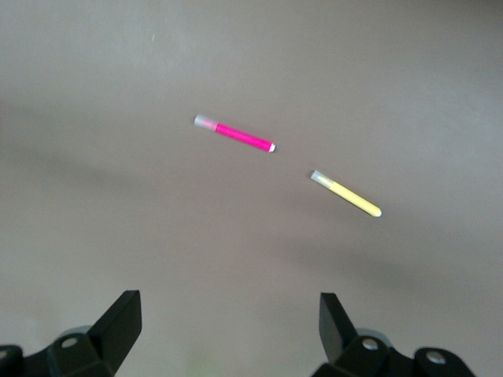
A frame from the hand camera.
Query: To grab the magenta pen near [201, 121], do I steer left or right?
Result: left
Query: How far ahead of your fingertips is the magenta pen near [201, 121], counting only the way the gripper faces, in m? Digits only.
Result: 0.339
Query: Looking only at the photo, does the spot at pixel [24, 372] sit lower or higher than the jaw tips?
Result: lower
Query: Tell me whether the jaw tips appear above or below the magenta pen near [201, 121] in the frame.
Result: below
